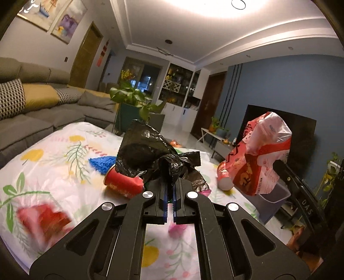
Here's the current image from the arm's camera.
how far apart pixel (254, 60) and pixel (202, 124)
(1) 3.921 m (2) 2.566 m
2
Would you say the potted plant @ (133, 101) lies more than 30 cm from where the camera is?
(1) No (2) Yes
2
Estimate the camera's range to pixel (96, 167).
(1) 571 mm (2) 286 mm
2
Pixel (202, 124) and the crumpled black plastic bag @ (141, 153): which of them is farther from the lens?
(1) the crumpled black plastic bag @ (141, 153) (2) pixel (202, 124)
2
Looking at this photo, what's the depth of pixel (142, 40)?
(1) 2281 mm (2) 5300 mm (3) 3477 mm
3
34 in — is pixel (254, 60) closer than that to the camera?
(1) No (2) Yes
1
